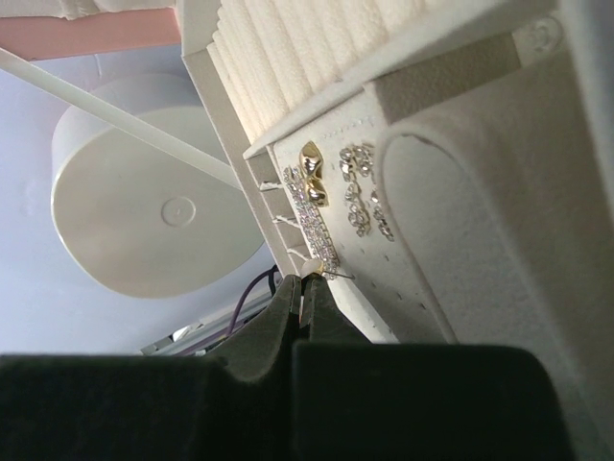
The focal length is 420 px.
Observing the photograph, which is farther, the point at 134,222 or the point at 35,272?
the point at 35,272

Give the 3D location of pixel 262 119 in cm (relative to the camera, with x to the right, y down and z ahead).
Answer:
(-2.1, -5.4, 20.4)

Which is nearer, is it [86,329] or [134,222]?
[134,222]

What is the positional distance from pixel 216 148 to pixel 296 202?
319 millimetres

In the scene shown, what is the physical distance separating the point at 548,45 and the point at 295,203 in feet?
0.36

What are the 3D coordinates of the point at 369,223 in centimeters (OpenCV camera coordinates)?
(1.8, -0.2, 11.5)

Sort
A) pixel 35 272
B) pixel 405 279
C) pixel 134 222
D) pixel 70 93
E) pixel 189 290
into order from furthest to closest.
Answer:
1. pixel 35 272
2. pixel 189 290
3. pixel 134 222
4. pixel 70 93
5. pixel 405 279

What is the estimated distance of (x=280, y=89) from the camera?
0.16 m

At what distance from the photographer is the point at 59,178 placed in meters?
0.41

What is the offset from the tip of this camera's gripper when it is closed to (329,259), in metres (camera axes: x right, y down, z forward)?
(0.009, -0.008, 0.011)

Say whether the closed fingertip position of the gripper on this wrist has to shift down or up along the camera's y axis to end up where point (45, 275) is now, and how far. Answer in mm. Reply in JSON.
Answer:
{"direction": "down", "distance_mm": 52}

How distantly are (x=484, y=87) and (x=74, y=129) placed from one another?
1.587 feet

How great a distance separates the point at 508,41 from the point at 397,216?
0.148 feet

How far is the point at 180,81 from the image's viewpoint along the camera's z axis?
528 mm

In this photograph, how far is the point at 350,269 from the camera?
0.480 feet

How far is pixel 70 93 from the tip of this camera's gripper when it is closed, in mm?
162

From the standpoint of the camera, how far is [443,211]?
0.06 meters

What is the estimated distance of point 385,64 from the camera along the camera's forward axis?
0.235 feet

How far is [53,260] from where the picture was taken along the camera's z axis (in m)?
0.67

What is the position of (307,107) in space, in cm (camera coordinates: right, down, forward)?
(0.0, -3.4, 11.5)

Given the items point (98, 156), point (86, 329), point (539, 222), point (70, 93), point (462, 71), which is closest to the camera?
point (539, 222)

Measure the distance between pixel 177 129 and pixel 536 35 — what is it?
1.322ft

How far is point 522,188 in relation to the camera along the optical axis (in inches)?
1.96

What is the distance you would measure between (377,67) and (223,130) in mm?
175

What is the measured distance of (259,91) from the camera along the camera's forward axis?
0.19m

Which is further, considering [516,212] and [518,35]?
[518,35]

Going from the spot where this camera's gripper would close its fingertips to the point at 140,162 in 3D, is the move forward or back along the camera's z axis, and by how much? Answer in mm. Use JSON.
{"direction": "forward", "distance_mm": 281}
